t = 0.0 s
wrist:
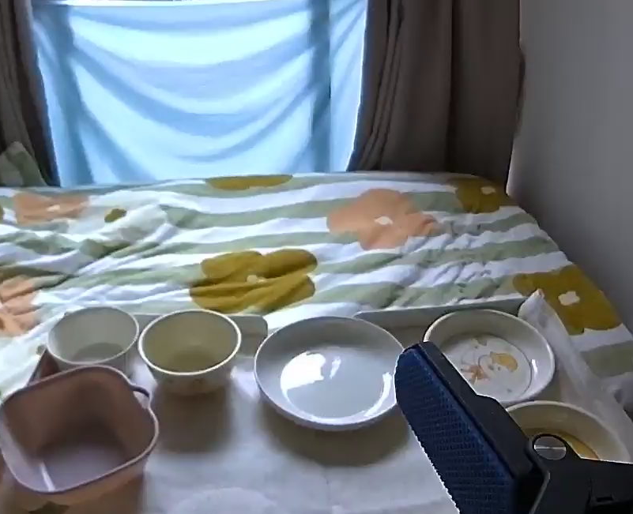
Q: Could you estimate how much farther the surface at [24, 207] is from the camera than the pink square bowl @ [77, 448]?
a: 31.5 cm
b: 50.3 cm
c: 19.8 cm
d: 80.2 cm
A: d
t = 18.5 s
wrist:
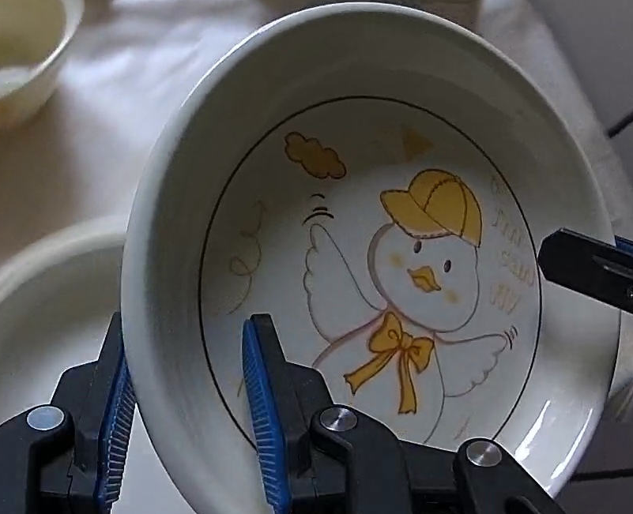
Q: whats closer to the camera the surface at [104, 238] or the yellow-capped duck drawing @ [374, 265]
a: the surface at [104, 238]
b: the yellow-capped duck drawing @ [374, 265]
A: b
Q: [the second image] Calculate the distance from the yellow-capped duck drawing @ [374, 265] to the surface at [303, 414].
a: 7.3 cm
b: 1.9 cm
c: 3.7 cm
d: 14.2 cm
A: a
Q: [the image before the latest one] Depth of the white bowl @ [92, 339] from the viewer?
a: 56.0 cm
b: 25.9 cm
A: a
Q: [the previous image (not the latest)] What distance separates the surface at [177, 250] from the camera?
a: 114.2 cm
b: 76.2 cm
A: a
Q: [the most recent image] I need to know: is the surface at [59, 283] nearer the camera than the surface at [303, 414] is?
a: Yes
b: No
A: b
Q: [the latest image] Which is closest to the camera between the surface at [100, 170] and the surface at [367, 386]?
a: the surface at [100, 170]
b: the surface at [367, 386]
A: b
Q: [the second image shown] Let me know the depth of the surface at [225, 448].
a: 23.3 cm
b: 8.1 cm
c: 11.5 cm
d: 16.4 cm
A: c
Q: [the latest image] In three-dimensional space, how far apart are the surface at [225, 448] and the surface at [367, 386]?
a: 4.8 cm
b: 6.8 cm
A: a
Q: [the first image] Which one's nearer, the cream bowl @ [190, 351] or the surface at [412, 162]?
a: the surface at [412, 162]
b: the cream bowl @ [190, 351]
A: b
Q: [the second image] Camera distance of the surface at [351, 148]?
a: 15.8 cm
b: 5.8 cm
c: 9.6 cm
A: a
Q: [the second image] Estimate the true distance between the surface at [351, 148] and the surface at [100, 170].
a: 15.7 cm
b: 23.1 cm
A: a
